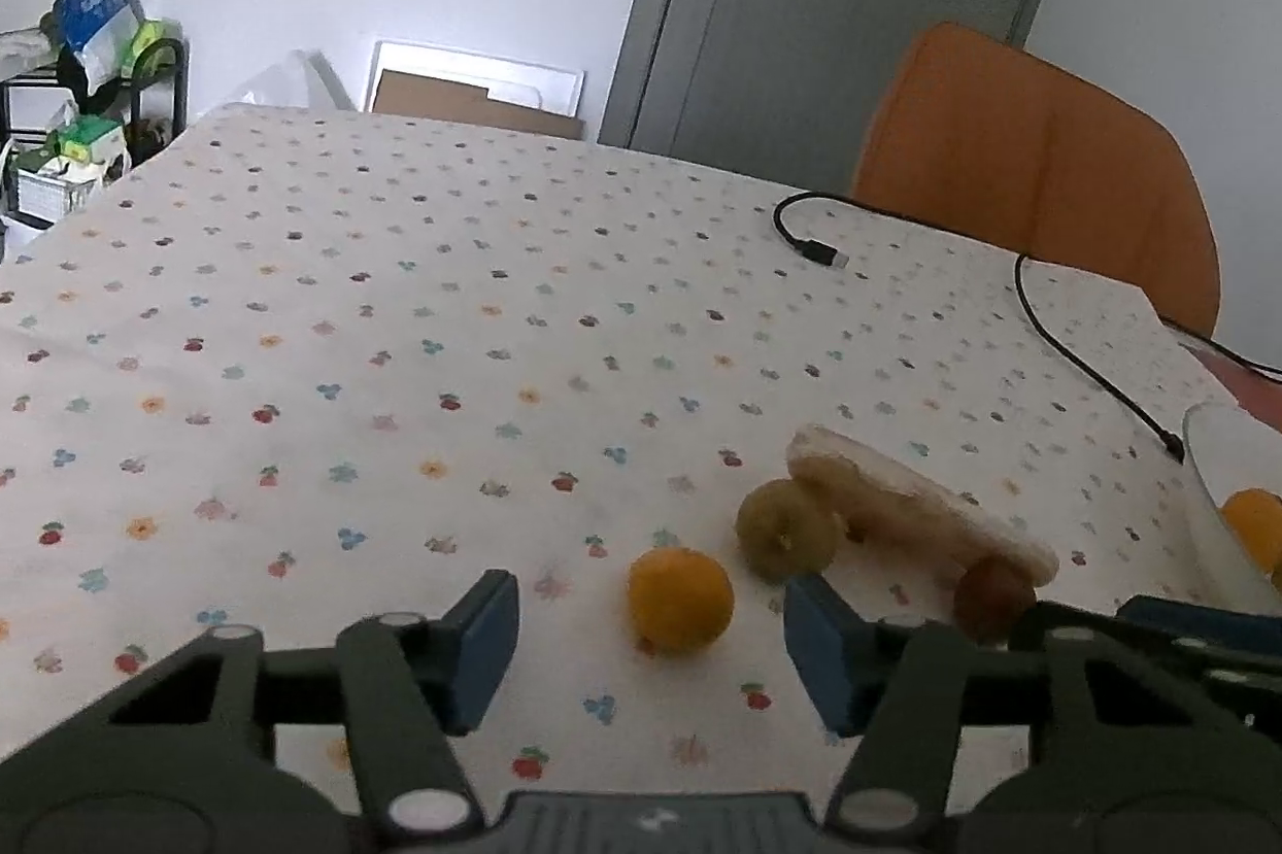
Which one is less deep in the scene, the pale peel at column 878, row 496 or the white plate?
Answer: The pale peel
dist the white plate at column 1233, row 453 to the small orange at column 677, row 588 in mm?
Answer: 307 millimetres
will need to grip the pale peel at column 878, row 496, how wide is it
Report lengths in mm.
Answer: 20 millimetres
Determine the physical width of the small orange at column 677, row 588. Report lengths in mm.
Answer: 25 millimetres
